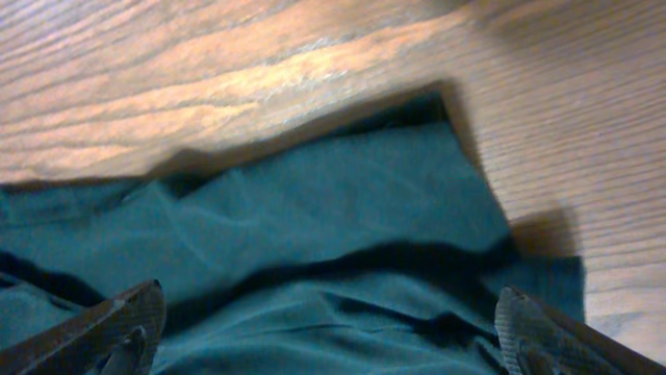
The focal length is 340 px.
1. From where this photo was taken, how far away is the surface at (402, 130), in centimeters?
The surface at (402, 130) sits about 17.4 centimeters away.
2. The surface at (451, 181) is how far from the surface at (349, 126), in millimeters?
It comes to 67 millimeters.
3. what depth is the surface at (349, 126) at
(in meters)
Maybe 0.204 meters.
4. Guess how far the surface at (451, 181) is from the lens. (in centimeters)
It's about 18.4 centimeters away.
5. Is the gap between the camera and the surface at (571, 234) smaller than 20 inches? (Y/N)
Y.
